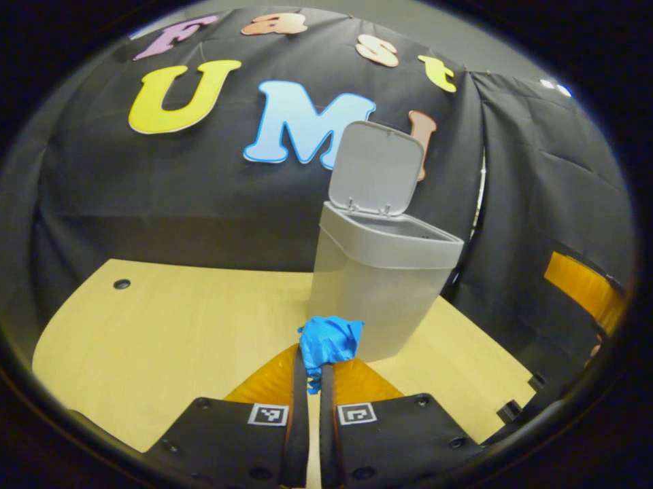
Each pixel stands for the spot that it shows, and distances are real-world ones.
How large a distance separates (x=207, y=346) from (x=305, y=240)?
47.7 cm

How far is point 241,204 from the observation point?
0.60m

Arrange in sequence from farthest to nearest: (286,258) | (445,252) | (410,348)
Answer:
(286,258) > (410,348) > (445,252)

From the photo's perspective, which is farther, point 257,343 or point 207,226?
point 207,226

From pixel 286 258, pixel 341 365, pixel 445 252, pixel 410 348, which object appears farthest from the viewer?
pixel 286 258

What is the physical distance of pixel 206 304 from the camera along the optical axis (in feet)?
1.48

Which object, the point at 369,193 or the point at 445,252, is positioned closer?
the point at 445,252

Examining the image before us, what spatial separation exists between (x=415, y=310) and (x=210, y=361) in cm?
38.6

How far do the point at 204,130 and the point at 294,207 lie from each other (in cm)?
38.8

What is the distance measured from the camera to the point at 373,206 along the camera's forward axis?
1.517 ft

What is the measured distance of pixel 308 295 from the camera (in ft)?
1.94

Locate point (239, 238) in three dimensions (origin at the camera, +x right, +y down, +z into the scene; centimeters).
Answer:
(-27.1, -2.2, 63.9)

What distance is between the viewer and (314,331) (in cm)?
12.3

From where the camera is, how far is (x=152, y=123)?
378 millimetres

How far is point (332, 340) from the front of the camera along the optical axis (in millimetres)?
117

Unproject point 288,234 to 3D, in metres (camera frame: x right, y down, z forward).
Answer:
(-0.121, -0.036, 0.690)

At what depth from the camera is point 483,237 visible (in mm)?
726

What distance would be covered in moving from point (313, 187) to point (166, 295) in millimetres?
552

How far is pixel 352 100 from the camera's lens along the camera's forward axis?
541mm

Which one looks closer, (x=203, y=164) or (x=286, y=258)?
(x=203, y=164)

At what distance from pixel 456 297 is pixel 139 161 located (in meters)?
1.35

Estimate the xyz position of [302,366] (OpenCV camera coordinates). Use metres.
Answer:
(-0.012, 0.077, 0.103)

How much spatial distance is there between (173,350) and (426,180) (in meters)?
0.84
